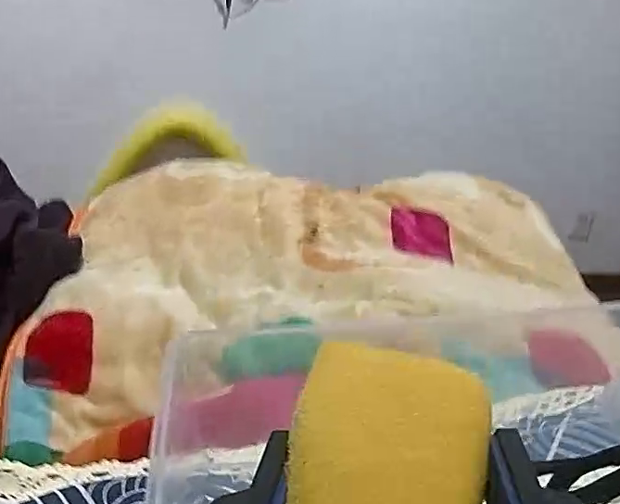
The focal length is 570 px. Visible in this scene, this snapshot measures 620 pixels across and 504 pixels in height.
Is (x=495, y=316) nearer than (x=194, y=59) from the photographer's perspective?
Yes

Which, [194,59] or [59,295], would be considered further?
[194,59]

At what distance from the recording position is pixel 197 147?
143.7 cm

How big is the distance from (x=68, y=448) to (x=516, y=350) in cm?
39.5

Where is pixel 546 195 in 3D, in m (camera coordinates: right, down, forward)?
(0.743, -0.192, 1.696)

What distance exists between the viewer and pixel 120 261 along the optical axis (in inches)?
25.12

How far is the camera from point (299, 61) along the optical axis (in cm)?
140.6

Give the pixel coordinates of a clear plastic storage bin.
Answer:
[203, 372]

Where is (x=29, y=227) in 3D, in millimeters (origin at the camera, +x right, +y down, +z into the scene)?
(-323, -34, 596)

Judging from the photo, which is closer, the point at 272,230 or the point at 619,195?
the point at 272,230

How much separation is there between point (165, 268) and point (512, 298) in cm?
41.1

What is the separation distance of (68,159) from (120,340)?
1.031 m

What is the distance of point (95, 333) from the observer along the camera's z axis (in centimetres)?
54.2

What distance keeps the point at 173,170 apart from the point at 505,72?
1.104 metres

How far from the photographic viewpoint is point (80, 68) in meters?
1.311

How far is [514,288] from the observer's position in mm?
678

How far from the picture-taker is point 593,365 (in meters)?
0.291

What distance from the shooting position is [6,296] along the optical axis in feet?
1.838
